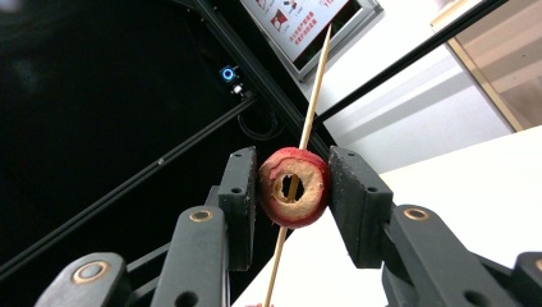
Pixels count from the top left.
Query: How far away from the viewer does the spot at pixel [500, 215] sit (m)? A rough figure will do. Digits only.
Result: 0.26
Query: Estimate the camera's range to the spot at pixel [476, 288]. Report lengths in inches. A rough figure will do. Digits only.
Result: 2
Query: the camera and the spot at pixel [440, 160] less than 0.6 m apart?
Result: yes
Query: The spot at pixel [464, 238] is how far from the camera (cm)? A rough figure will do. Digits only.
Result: 26
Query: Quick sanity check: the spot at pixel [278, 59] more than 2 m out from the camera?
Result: no
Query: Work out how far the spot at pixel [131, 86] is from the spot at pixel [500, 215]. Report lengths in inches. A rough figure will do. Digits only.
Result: 54
